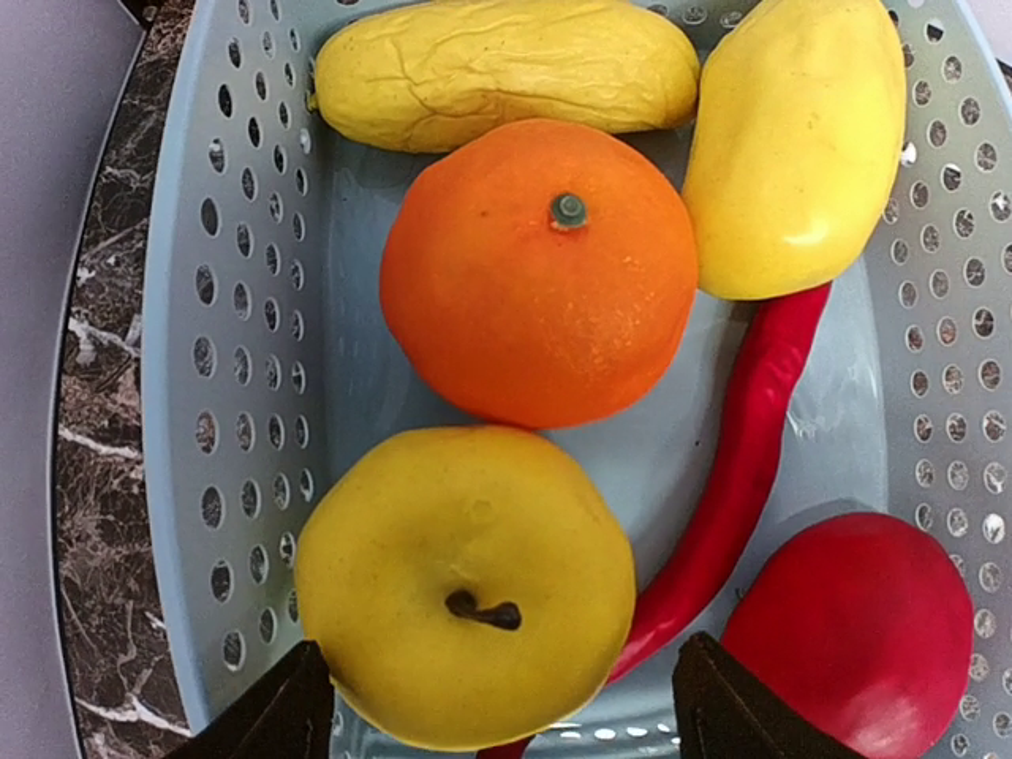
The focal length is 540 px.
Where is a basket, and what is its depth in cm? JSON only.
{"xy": [279, 378], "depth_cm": 13.6}
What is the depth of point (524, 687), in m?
0.09
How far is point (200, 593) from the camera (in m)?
0.09
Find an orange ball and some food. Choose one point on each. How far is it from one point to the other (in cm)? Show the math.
Orange ball: pixel (539, 275), depth: about 10.1 cm
Food: pixel (465, 576), depth: about 9.2 cm
Gap in the image plane: about 5.6 cm
Depth gap = 10.1 - 9.2 = 0.9 cm
Straight-line distance = sqrt(gap in the image plane^2 + depth gap^2) = sqrt(5.6^2 + 0.9^2) = 5.7 cm
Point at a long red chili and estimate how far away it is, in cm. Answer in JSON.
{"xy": [775, 351], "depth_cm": 14.5}
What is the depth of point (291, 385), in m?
0.14
